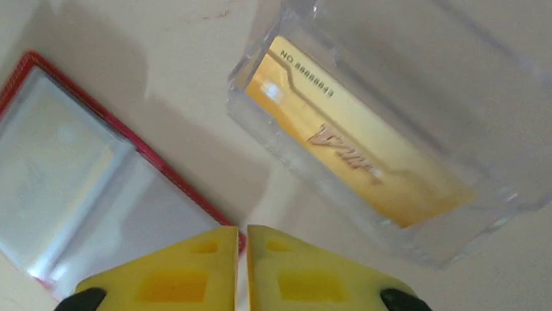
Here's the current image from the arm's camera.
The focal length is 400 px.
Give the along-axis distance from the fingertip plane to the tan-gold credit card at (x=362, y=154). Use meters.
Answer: 0.057 meters
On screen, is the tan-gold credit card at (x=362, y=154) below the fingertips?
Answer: no
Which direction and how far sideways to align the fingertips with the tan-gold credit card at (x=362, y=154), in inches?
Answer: 1.8 inches right
